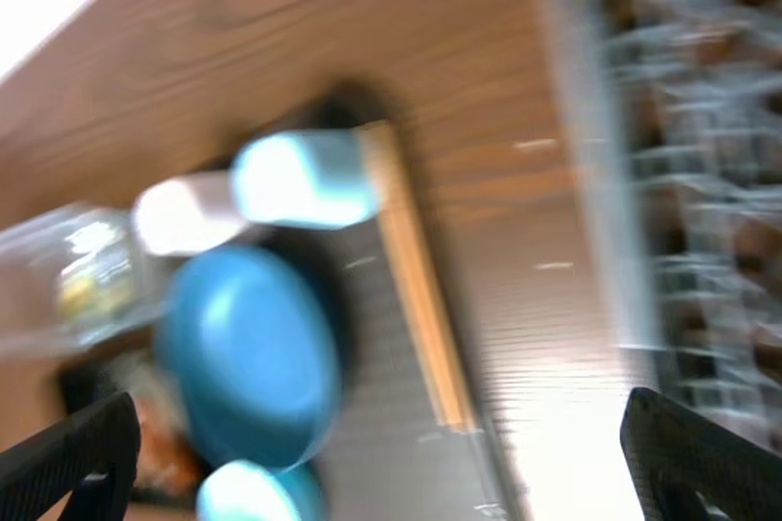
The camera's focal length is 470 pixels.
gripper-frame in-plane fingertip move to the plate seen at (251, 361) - 13.4 centimeters left, 21.5 centimeters down
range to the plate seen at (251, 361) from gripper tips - 39.9 centimeters
